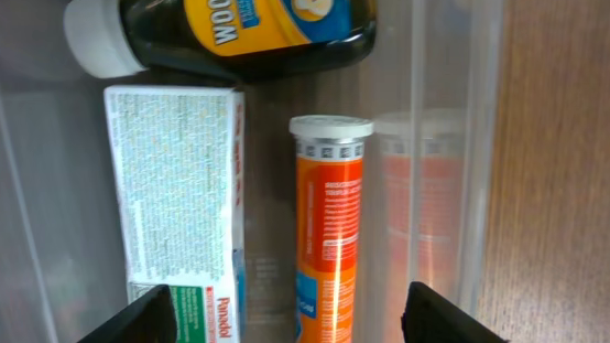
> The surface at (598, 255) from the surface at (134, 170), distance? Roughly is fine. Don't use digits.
Nine inches.
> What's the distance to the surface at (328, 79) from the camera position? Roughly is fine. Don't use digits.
Seven inches.
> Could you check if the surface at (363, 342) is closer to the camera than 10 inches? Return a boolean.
True
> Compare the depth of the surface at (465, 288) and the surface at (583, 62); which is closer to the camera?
The surface at (583, 62).
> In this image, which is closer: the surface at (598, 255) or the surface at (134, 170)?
The surface at (134, 170).
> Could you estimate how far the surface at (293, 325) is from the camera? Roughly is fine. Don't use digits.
Eight inches.
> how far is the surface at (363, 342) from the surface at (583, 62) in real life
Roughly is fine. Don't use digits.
Seven inches.
